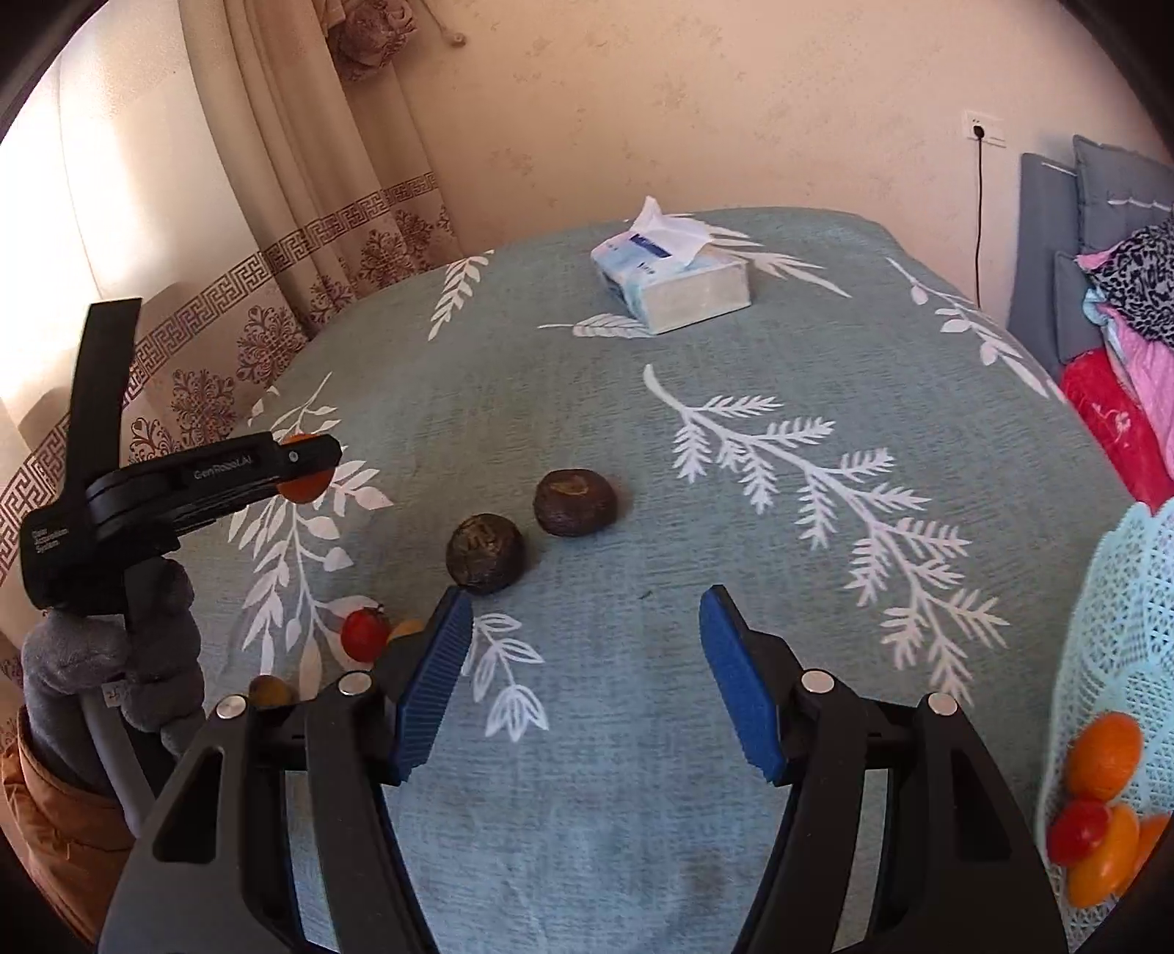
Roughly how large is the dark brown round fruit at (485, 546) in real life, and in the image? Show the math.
Actual size ≈ 3.9 cm
Edge pixels: (485, 514), (485, 594)
Size in pixels = 594 - 514 = 80 px
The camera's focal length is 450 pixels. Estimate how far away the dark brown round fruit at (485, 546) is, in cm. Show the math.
Distance = focal length × actual size / size in pixels = 450 × 3.9 / 80 = 21.9 cm
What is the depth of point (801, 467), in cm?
21.5
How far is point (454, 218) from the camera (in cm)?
102.2
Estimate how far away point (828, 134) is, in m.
0.737
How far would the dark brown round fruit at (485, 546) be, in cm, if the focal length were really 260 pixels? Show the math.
Distance = focal length × actual size / size in pixels = 260 × 3.9 / 80 = 12.7 cm
